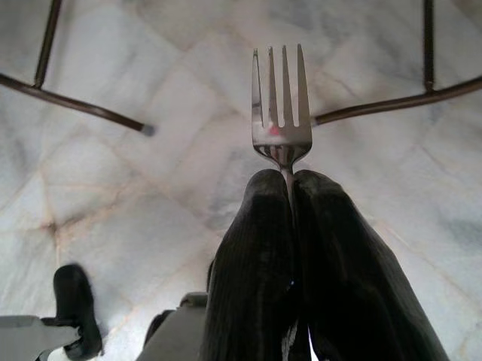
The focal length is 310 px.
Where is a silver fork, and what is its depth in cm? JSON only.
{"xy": [285, 144], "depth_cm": 11.0}
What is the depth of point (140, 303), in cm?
63.9
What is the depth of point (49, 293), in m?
0.653
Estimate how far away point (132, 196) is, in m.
0.683
